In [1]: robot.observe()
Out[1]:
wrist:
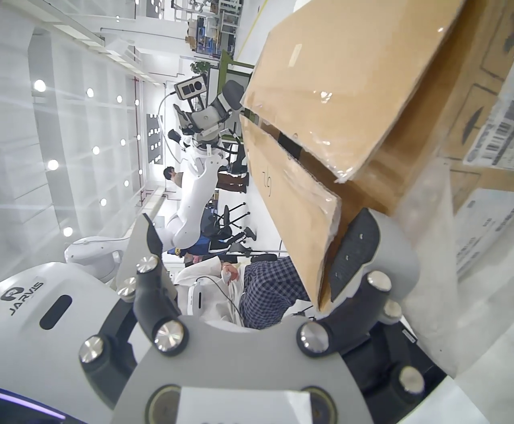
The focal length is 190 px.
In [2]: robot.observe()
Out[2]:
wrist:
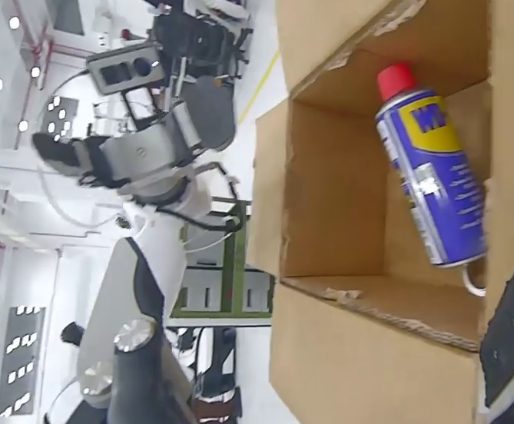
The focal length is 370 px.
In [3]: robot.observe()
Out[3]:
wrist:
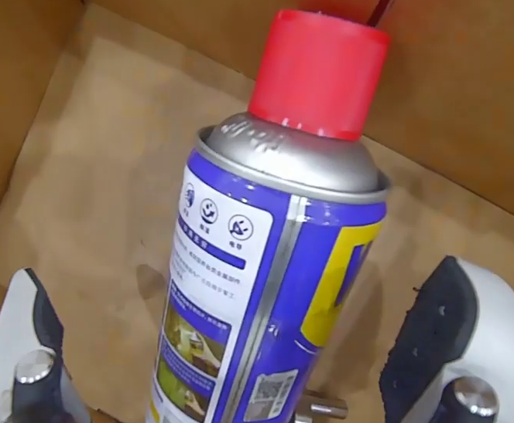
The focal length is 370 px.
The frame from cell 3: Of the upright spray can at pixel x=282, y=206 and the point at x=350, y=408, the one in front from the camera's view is the upright spray can at pixel x=282, y=206.
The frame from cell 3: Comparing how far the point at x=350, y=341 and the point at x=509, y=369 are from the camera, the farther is the point at x=350, y=341.
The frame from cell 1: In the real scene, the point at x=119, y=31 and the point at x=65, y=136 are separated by 294 centimetres, point to point.
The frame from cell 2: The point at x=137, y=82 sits 38 centimetres from the camera.
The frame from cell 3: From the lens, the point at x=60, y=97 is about 20 centimetres away.
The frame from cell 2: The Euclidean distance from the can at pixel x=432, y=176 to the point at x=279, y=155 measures 22 centimetres.
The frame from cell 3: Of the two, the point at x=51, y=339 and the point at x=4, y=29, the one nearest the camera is the point at x=51, y=339.
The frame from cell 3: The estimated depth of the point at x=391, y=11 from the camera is 10 centimetres.
